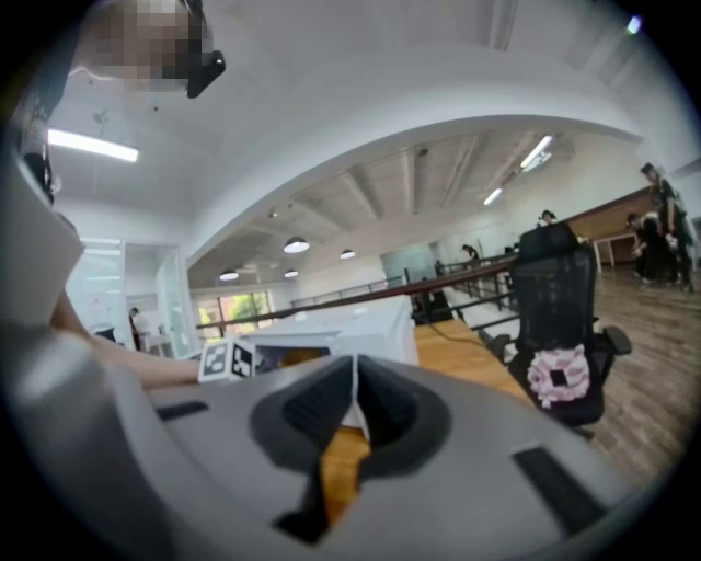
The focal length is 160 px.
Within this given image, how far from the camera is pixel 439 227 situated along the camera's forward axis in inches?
177.84

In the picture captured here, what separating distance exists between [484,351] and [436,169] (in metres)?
4.300

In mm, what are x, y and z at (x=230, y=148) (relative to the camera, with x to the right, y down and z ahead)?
(-1752, -1823, 1698)

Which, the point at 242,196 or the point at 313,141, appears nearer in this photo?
the point at 313,141

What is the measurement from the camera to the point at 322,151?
4.046 ft

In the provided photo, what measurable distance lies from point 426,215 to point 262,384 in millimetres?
5482

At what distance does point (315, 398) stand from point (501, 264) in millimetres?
1196

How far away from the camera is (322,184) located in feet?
11.362

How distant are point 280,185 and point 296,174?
0.618 ft

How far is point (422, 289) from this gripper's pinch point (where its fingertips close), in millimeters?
982

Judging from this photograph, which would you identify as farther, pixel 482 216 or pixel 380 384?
pixel 482 216

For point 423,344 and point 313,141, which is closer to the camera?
point 423,344

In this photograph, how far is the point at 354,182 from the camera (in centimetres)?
358.8

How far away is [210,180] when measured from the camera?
6.226 feet

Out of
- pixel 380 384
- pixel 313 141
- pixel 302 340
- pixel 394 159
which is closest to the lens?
pixel 380 384

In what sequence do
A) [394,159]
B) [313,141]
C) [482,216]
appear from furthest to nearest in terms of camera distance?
[482,216] → [394,159] → [313,141]

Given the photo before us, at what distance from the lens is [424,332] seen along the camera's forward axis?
2.482ft

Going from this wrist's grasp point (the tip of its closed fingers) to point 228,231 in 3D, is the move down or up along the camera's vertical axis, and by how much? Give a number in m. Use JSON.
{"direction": "up", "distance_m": 0.623}

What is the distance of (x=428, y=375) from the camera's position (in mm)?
73

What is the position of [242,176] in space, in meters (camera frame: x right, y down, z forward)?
(-1.327, -1.187, 1.607)

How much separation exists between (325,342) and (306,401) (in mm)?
242

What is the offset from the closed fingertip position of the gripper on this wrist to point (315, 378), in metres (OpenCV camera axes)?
(-0.012, 0.000, -0.032)

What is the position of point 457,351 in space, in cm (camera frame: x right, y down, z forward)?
(36.8, 26.8, 49.3)

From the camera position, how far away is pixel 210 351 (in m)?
0.296

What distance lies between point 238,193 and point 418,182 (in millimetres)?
4025

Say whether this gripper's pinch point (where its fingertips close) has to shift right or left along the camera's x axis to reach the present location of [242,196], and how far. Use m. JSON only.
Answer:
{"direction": "left", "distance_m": 1.255}

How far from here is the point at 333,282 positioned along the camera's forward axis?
206.79 inches
